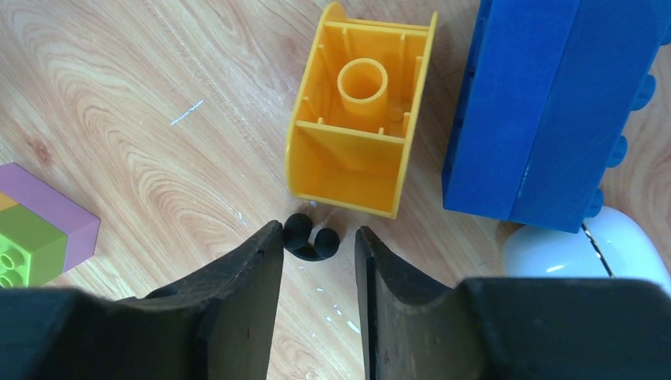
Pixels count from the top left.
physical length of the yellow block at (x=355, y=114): 5 centimeters
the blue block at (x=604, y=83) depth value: 8 centimeters
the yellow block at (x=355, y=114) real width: 3 centimeters
